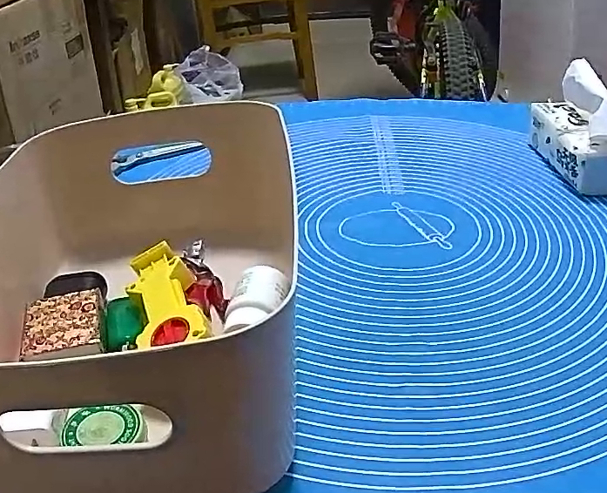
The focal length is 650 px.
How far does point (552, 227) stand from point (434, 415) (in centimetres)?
25.2

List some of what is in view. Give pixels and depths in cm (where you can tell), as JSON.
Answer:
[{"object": "beige bin", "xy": [235, 364], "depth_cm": 24.8}, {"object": "yellow toy", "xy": [166, 295], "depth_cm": 39.2}, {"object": "tissue box", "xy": [596, 160], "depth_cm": 56.7}, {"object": "round green-labelled tin", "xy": [100, 428]}, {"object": "white bottle", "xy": [256, 298]}, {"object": "blue mat", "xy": [515, 348], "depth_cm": 40.2}]

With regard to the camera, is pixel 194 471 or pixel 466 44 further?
pixel 466 44

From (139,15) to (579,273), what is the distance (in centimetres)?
166.6

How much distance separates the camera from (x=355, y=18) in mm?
3283

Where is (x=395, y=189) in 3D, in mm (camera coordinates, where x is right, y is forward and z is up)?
(85, 603, 55)

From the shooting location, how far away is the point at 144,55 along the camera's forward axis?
1852 mm

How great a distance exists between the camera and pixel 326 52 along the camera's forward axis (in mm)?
2732

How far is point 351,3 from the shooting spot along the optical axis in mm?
3263

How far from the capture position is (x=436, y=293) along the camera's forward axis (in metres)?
0.460

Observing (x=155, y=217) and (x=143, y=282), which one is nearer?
(x=143, y=282)

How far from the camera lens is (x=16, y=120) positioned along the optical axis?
1074 millimetres

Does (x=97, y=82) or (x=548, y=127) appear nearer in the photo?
(x=548, y=127)

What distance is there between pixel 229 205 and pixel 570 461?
319mm

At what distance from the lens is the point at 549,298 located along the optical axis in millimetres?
448

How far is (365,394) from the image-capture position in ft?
1.229

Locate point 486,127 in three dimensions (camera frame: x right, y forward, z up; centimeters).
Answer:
(21.3, 74.0, 14.5)

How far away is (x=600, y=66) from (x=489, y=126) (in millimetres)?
1048
